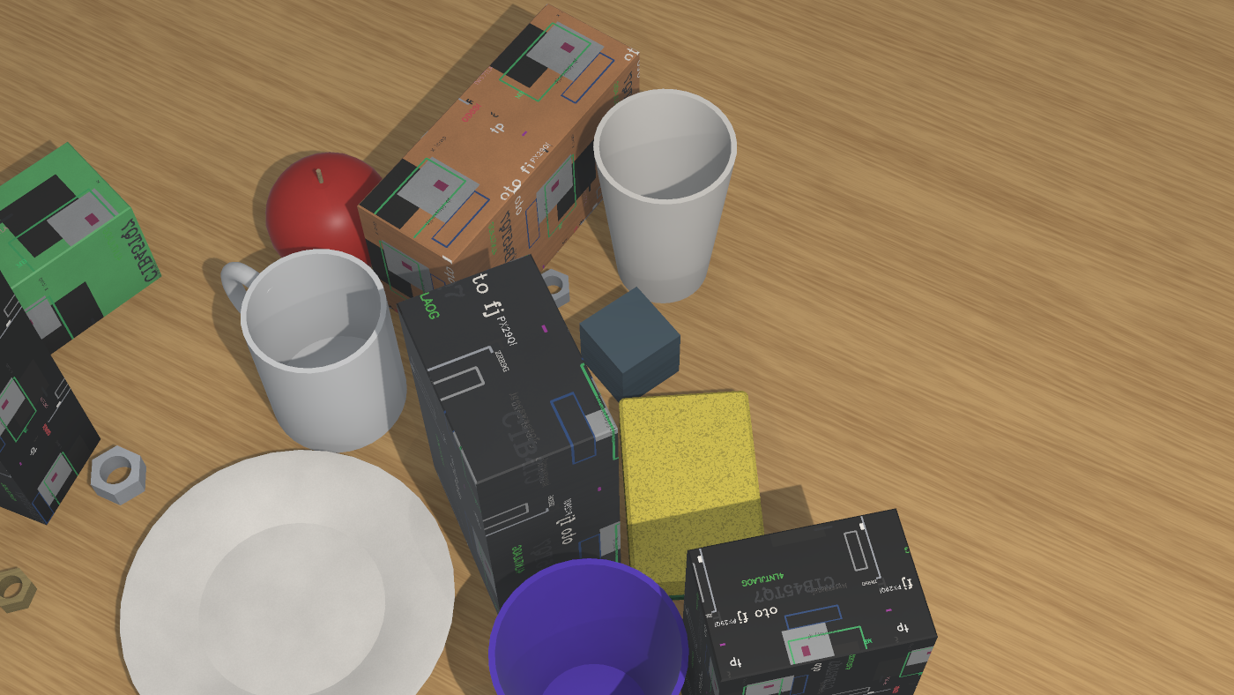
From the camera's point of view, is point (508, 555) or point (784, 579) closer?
point (784, 579)

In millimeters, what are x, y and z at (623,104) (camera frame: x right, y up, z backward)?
(4, 129, -905)

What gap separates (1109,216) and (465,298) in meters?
0.428

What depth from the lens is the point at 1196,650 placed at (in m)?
0.868

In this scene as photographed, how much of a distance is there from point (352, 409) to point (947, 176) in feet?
1.263

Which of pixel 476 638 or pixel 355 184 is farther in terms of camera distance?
pixel 355 184

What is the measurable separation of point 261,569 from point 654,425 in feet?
0.722

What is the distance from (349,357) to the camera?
2.817 ft

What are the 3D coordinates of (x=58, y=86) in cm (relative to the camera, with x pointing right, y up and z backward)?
(-34.9, 16.3, -106.2)

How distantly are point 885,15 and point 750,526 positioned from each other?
38.3 cm

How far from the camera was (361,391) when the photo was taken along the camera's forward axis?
2.906ft

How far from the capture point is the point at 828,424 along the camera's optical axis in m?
0.936

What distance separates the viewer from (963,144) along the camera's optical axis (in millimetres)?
1032

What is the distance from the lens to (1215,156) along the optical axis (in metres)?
1.025

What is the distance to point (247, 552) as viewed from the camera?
35.32 inches

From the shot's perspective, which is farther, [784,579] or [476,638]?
[476,638]

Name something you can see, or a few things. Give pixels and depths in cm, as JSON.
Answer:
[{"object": "sponge", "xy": [687, 479], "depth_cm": 88.9}]

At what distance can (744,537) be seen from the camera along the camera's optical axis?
0.872 meters
